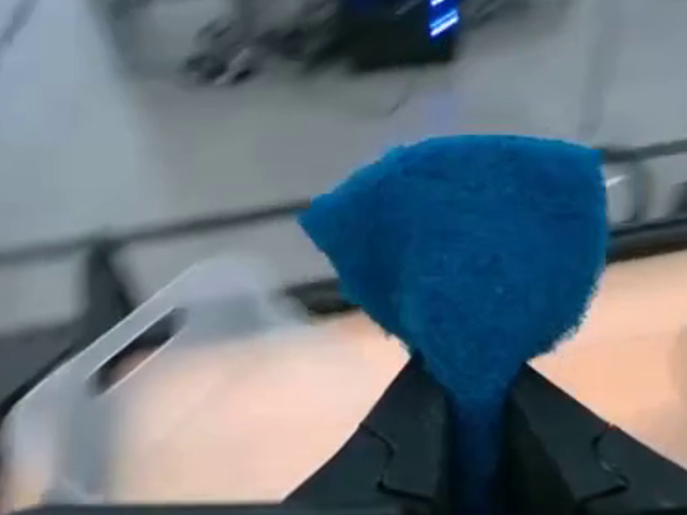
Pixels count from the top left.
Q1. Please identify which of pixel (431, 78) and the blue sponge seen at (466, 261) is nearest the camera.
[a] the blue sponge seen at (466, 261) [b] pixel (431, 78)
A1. [a]

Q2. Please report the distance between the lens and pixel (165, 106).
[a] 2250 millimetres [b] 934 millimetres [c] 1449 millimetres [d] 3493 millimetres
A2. [a]

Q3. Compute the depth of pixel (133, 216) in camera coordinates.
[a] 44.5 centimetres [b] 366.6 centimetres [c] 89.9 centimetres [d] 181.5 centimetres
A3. [d]

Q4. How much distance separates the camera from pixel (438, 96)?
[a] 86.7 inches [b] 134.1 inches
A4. [a]

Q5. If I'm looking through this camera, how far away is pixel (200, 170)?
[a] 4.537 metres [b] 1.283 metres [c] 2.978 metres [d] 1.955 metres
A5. [d]

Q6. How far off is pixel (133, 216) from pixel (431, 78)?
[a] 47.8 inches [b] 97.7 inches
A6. [a]

